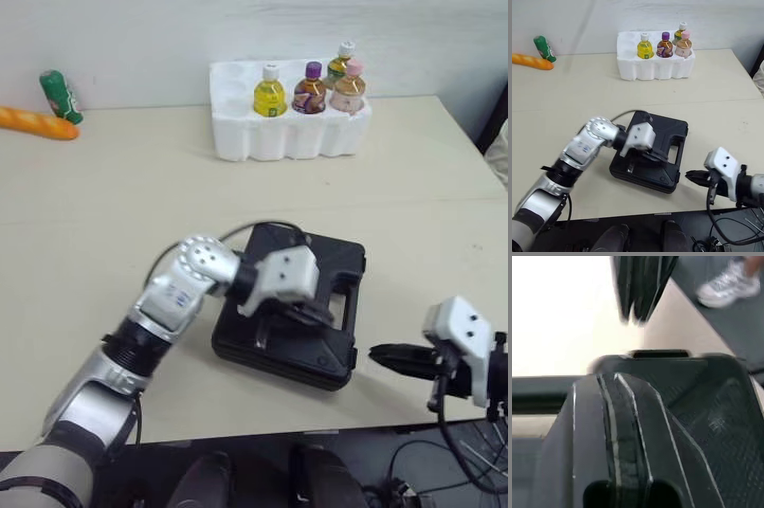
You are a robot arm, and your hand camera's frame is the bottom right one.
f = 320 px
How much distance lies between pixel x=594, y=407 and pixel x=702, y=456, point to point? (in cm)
Roughly 2.4 cm in a straight line.
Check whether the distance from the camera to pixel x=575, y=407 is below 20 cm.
Yes.
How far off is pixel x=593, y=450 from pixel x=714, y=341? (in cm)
That's roughly 21.8 cm.
